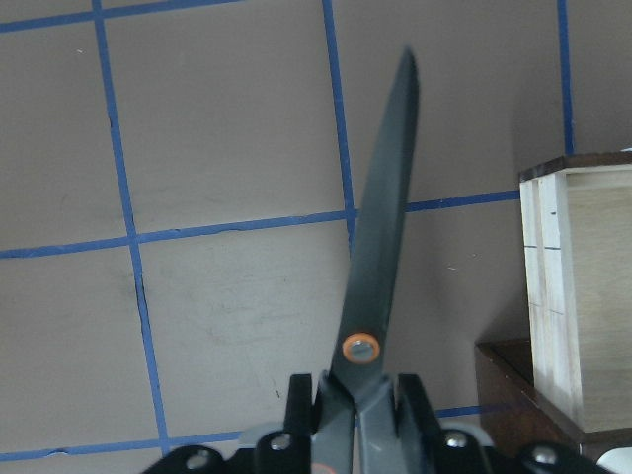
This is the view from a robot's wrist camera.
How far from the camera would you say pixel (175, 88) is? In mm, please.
Roughly 491 mm from the viewpoint.
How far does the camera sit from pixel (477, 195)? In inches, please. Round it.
20 in, roughly.
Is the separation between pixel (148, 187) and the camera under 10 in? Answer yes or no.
no
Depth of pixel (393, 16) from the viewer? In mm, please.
480 mm, roughly.
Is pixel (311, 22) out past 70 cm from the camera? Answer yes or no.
no
